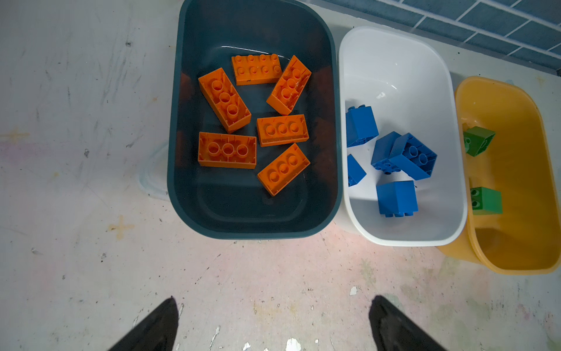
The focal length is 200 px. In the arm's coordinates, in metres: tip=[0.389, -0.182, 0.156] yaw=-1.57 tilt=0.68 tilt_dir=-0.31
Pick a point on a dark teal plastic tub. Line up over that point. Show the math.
Dark teal plastic tub: pixel (252, 218)
Where the gripper would land: (242, 257)
Gap right in the picture ≈ 0.011 m
Gap up in the picture ≈ 0.042 m
Picture right, in the arm's axes = (cos(yaw), sin(yaw)) = (cos(-1.57), sin(-1.57)) = (0.001, -1.000)
Picture up, in the arm's axes = (-sin(yaw), cos(yaw)) = (1.000, 0.001)
Move = gap right × picture right + gap up × picture up = 0.011 × (0.001, -1.000) + 0.042 × (1.000, 0.001) = (0.042, -0.011) m
Goal = tip + move = (0.389, -0.182) + (0.042, -0.011) = (0.431, -0.193) m
Distance to move = √(0.042² + (-0.011)²) = 0.043 m
Already lined up (within 0.02 m)? 0.043 ≥ 0.02, so no
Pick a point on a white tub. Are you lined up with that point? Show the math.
White tub: pixel (403, 69)
Where the gripper would land: (242, 257)
Gap right in the picture ≈ 0.223 m
Gap up in the picture ≈ 0.241 m
Picture right, in the arm's axes = (cos(yaw), sin(yaw)) = (cos(-1.57), sin(-1.57)) = (0.001, -1.000)
Picture up, in the arm's axes = (-sin(yaw), cos(yaw)) = (1.000, 0.001)
Move = gap right × picture right + gap up × picture up = 0.223 × (0.001, -1.000) + 0.241 × (1.000, 0.001) = (0.241, -0.223) m
Goal = tip + move = (0.389, -0.182) + (0.241, -0.223) = (0.630, -0.405) m
Distance to move = √(0.241² + (-0.223)²) = 0.328 m
Lined up (within 0.02 m)? 0.328 ≥ 0.02, so no
